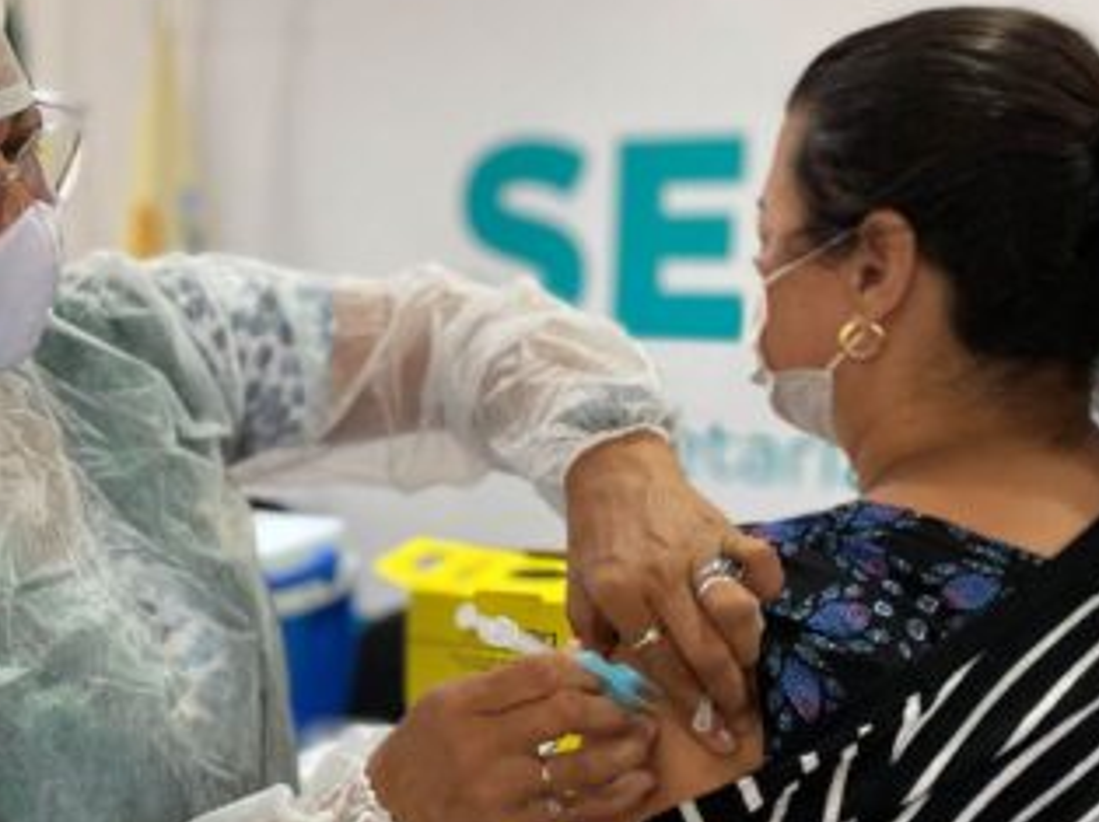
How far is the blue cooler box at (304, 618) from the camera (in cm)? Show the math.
Edge pixels: (295, 511), (338, 721)
Actual size ≈ 30.2 cm
Size in pixels = √((338 - 295)² + (721 - 511)²) = 214 px
Focal length ≈ 1370 px
Depth = focal length · actual size / size in pixels = 1370 · 30.2 / 214 = 193.3 cm
